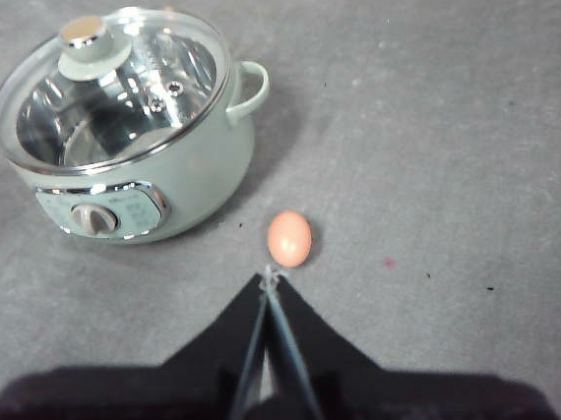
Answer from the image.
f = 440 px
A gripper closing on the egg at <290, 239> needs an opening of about 0.043 m.
